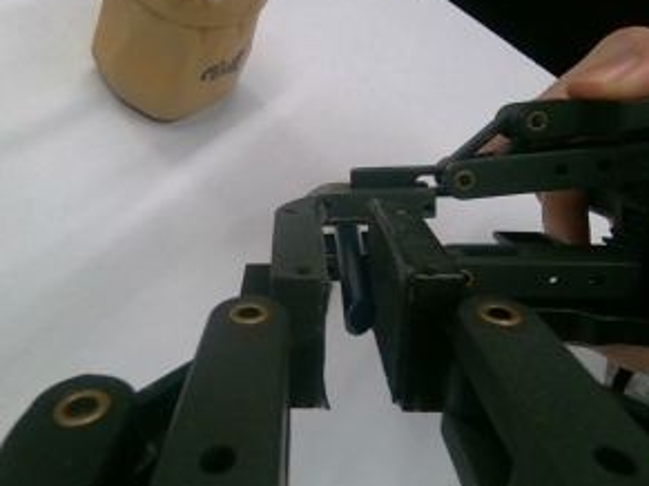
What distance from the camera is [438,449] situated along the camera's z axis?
8.76 inches

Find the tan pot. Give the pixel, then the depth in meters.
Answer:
(177,39), 0.216 meters

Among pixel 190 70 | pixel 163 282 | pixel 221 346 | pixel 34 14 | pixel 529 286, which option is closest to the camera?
pixel 221 346

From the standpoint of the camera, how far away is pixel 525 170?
0.444ft

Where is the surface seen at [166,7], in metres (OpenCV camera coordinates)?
(-0.069, -0.103, 0.205)

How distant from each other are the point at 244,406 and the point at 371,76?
33.9 cm

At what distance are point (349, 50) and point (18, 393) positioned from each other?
1.020 ft

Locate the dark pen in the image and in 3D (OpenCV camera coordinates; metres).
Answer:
(353, 286), at (0.006, 0.009, 0.099)

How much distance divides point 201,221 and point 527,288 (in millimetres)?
154

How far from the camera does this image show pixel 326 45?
0.358m

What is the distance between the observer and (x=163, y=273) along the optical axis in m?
0.211

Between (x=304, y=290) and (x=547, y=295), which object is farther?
(x=547, y=295)

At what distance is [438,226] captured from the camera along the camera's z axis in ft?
0.988

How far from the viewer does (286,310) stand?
0.080m

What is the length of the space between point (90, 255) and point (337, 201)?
0.415ft

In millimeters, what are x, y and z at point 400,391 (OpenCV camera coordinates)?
(13, 25, 84)

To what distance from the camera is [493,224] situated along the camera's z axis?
324 millimetres

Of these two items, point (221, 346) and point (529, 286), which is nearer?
point (221, 346)

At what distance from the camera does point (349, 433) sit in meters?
0.209
